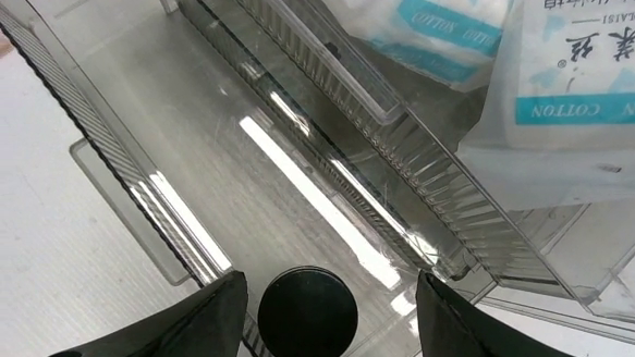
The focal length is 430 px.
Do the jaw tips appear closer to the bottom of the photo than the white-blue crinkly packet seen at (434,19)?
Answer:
Yes.
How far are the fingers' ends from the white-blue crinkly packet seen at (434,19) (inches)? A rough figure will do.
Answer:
That's about 4 inches.
